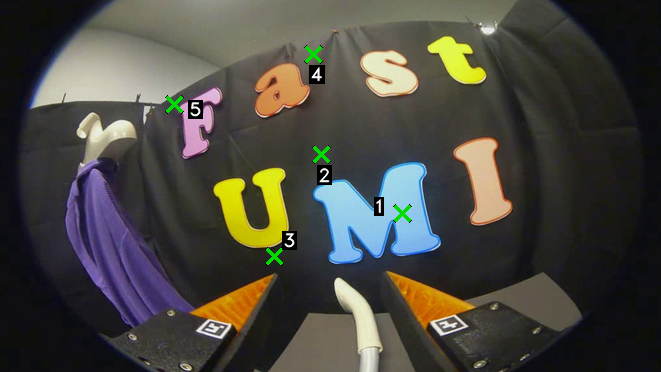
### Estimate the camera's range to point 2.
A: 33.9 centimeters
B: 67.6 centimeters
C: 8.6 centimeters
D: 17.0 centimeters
B

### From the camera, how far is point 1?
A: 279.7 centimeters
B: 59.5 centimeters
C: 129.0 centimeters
B

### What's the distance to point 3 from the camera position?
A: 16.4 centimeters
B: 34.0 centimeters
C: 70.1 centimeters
C

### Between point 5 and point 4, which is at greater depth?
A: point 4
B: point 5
B

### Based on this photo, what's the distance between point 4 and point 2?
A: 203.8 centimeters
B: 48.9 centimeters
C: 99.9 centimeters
B

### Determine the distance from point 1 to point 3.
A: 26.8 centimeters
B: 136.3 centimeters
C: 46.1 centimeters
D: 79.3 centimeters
C

